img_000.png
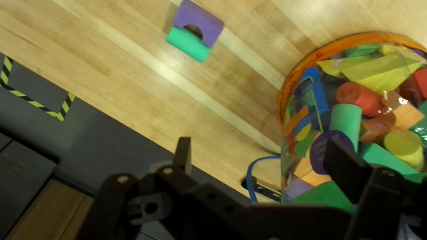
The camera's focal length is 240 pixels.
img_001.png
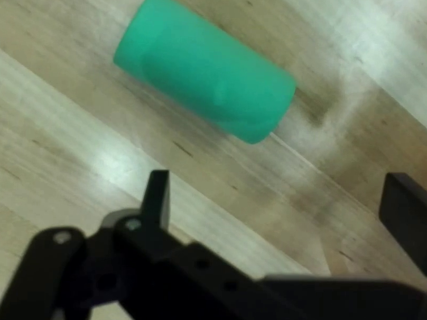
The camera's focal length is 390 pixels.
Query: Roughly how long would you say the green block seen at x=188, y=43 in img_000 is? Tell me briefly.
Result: It's 2.9 inches long.
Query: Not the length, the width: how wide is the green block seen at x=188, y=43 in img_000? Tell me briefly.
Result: I'd say 1.3 inches.
